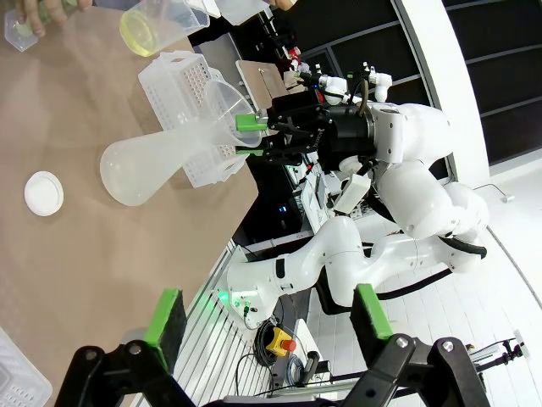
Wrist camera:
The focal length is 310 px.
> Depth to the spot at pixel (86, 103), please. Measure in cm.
Close to 40.0 cm.
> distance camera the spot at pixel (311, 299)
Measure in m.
About 3.627 m.
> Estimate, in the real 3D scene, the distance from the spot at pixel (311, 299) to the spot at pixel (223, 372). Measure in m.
Straight line: 3.045 m.
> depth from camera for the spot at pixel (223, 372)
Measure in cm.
Approximately 72.6 cm.
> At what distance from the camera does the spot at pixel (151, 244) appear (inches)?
Its depth is about 18.2 in.
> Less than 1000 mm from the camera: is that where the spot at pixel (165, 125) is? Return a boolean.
true
